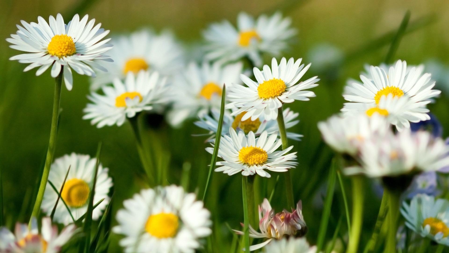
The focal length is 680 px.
Input: Compute the depth of the green flower stem @ 50,146 in camera coordinates. Tell me briefly.
Output: 15.3 centimeters, roughly.
Input: depth of the yellow pollen disc @ 162,225
Tell me briefly.
Output: Its depth is about 13.6 centimeters.
Input: Measure the straight-line distance from the blade of grass @ 216,142 to the yellow pollen disc @ 162,225. Tell me briefly.
Output: I'd say 2.4 centimeters.
Input: Work out how much farther the out-of-focus daisy @ 248,124 lies from the camera than the tall daisy on stem @ 62,62 does. Tell me briefly.
Output: My estimate is 2.7 centimeters.
